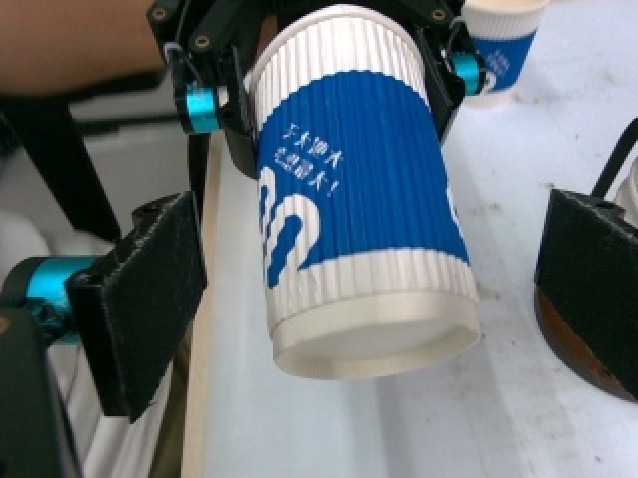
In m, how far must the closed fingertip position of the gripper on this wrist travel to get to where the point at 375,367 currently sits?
0.032

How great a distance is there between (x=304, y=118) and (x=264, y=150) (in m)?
0.016

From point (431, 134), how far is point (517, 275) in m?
0.190

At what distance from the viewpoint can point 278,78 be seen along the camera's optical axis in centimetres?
13.7

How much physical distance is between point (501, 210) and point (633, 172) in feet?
0.420

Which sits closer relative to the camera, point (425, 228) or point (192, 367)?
point (425, 228)

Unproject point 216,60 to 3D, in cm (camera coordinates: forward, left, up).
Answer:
(14.5, 3.4, 5.9)

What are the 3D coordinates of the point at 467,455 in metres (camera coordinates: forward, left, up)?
(0.216, -0.076, -0.110)

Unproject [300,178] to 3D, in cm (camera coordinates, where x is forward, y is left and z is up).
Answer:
(11.7, 0.5, 1.6)

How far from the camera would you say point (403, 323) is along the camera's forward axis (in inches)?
3.92

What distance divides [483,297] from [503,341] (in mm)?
31

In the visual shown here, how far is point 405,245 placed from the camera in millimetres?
104

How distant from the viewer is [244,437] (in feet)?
0.770

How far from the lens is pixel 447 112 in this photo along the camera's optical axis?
145mm

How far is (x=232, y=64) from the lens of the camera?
14.4cm

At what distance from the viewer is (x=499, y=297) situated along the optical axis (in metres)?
0.270

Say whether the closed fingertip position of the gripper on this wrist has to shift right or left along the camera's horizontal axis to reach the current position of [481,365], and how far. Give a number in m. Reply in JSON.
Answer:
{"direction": "right", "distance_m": 0.080}

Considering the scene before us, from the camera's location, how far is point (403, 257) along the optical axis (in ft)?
0.336

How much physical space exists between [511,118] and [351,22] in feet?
0.990

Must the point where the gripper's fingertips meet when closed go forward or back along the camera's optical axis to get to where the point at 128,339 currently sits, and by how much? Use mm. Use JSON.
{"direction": "back", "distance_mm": 36}

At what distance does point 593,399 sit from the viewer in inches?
8.87

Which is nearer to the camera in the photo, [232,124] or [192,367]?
[232,124]

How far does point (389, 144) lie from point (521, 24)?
0.977ft

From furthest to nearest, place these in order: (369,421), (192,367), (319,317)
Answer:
(192,367) → (369,421) → (319,317)

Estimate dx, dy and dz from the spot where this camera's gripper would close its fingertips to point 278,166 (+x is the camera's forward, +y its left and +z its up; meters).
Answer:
(0.011, 0.025, 0.027)

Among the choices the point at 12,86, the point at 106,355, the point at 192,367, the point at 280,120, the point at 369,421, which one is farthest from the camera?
the point at 12,86

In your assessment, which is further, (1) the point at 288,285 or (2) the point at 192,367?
(2) the point at 192,367
